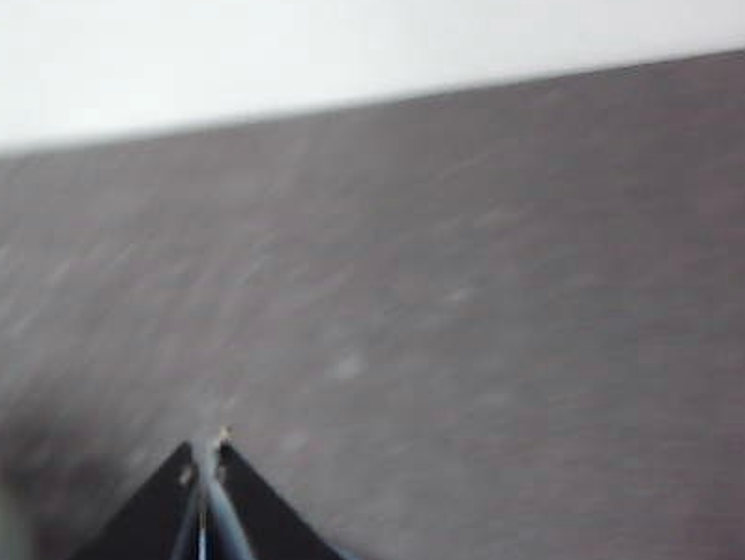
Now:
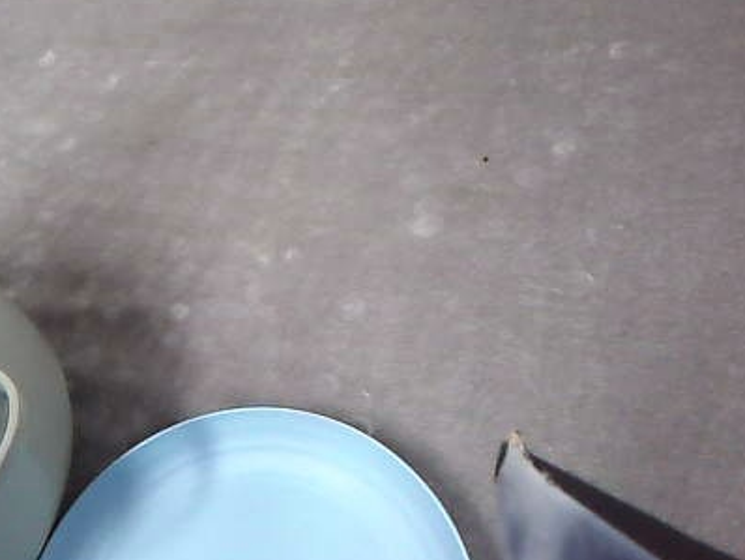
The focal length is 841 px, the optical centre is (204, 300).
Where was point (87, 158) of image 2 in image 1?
[37, 339]
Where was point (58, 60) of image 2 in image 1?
[7, 259]
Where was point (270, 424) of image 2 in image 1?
hidden
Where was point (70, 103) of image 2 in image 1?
[19, 295]
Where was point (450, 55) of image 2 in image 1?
[353, 231]
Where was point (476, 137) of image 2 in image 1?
[384, 293]
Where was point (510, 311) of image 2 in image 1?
[432, 432]
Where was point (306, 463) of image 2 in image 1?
out of view
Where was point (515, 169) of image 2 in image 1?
[420, 316]
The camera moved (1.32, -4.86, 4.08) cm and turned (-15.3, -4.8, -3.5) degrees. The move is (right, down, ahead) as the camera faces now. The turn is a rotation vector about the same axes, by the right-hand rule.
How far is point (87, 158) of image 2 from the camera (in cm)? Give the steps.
Match in image 1: (37, 339)
Lens distortion: small
With the camera's turn undone = (37, 339) rotated by (15.3, 4.8, 3.5) degrees = (111, 104)
Disparity in y = 104 - 158 = -54 px
Pixels from centre = 104 - 300 = -196 px
Depth = (focal length * move down - pixels from centre * move ahead) / disparity = (841 * (-4.86) - (-196) * 4.08) / (-54) = (-4087.26 - (-799.68)) / (-54) = -3287.58 / (-54) = 60.9 cm
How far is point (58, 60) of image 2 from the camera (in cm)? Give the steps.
Match in image 1: (7, 259)
Lens distortion: small
With the camera's turn undone = (7, 259) rotated by (15.3, 4.8, 3.5) degrees = (82, 17)
Disparity in y = 17 - 60 = -43 px
Pixels from centre = 17 - 300 = -283 px
Depth = (focal length * move down - pixels from centre * move ahead) / disparity = (841 * (-4.86) - (-283) * 4.08) / (-43) = (-4087.26 - (-1154.64)) / (-43) = -2932.62 / (-43) = 68.2 cm
